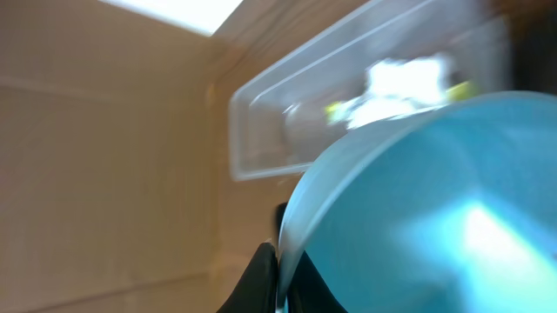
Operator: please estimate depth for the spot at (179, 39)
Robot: Roughly 27.4 inches.
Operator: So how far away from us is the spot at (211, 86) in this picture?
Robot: Depth: 28.6 inches.
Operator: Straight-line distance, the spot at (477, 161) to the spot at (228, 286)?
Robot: It comes to 23.5 inches.
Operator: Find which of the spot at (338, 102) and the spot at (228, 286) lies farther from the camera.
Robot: The spot at (228, 286) is the more distant one.
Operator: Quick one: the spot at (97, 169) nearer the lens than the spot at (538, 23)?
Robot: No
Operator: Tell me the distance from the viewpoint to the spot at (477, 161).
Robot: 4.6 inches.
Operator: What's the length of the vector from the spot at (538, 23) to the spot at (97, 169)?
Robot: About 26.1 inches.
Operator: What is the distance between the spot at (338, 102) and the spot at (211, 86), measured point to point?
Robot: Roughly 17.4 inches.
